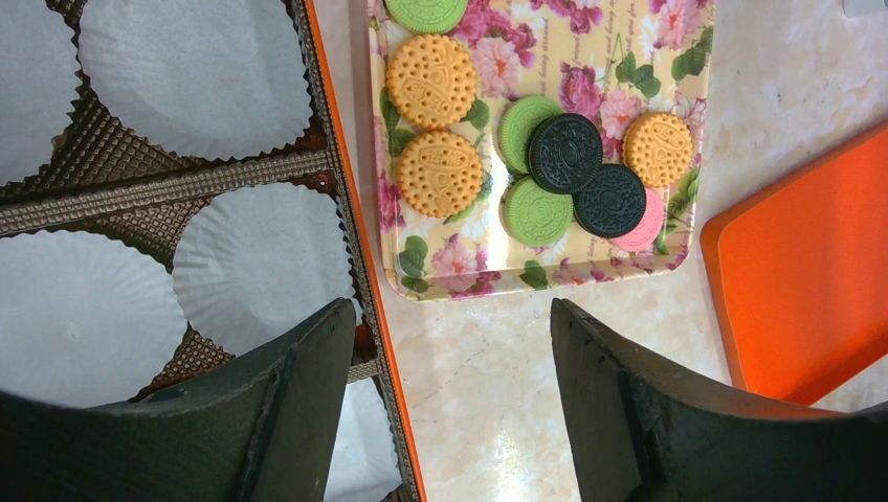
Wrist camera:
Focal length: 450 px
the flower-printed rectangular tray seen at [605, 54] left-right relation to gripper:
Right
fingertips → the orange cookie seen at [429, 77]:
0.14 m
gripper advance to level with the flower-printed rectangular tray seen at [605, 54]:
0.19 m
